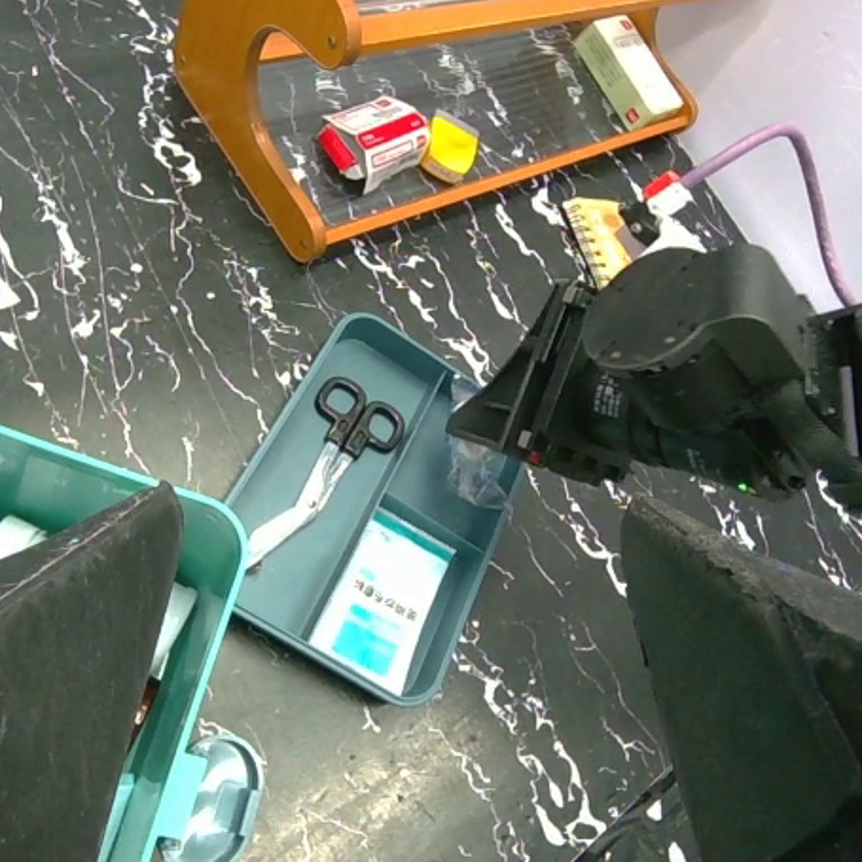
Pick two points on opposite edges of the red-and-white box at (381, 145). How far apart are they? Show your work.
Physical size ≈ 5.8 cm
Edges: (358, 106), (397, 173)
Size in pixels = sqrt((397 - 358)^2 + (173 - 106)^2) = 78 px
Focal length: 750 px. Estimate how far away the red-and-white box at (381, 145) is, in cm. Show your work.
Depth = focal length * physical size / size in pixels = 750 * 5.8 / 78 = 55.8 cm
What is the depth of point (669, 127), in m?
0.744
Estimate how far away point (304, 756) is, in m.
0.398
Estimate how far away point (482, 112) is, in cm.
67.6
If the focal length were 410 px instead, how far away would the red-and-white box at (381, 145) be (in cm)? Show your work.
Depth = focal length * physical size / size in pixels = 410 * 5.8 / 78 = 30.5 cm
